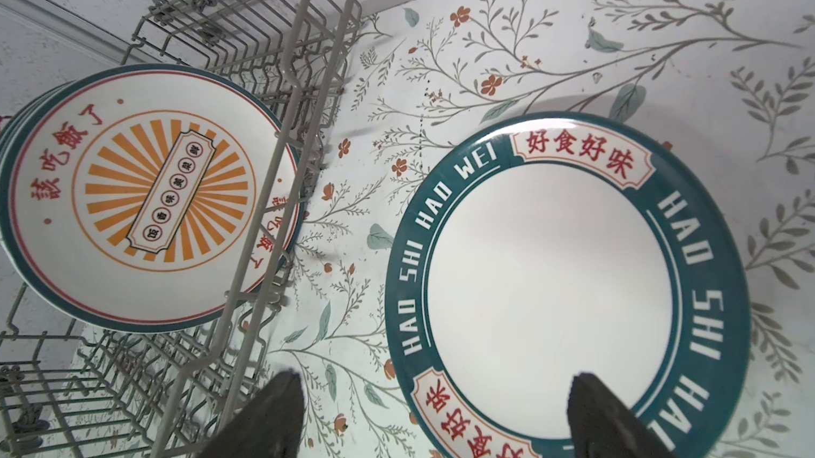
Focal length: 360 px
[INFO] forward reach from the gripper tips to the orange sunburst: 169 millimetres.
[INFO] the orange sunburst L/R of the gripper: Left.
